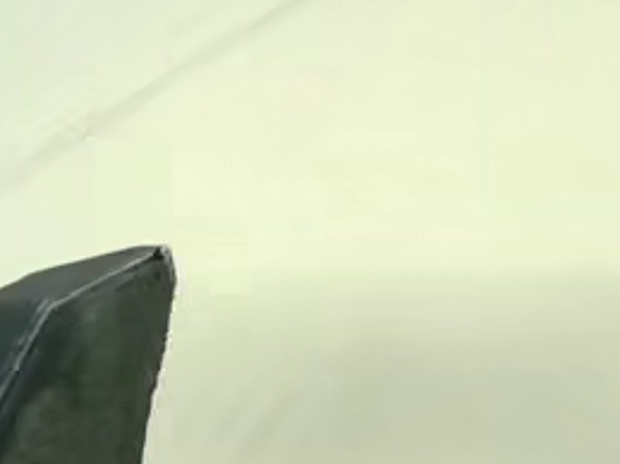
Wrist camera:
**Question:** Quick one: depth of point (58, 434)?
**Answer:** It's roughly 2.8 in from the lens.

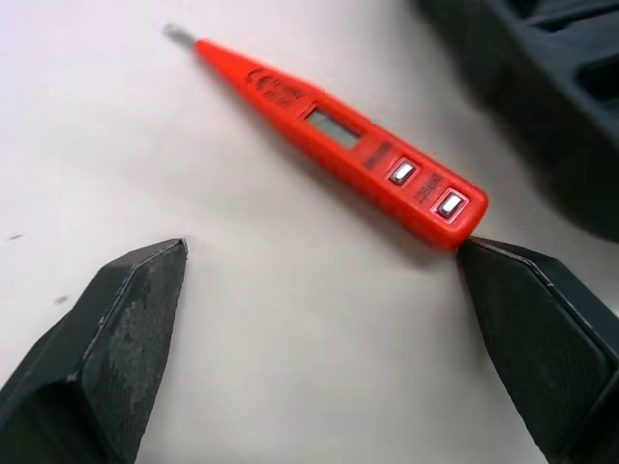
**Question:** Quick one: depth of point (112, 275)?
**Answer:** It's roughly 2.7 in from the lens.

